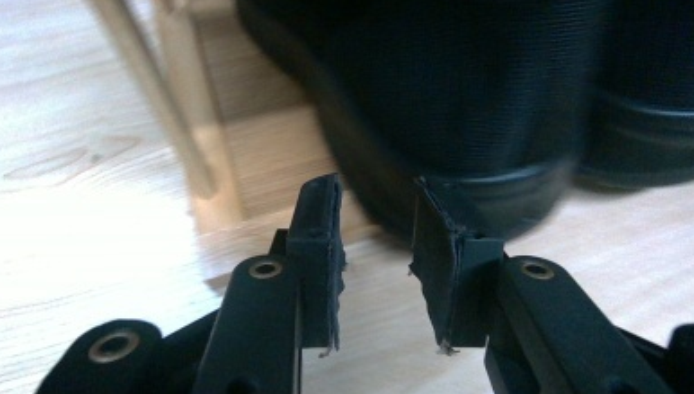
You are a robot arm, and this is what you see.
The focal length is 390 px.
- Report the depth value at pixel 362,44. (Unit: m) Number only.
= 0.124
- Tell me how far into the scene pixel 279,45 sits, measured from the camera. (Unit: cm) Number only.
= 18.7
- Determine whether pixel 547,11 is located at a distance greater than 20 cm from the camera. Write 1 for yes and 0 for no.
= 0
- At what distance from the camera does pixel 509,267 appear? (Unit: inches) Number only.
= 2.7
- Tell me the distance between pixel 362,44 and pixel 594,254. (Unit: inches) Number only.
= 5.1
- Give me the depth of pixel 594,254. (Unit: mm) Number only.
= 166
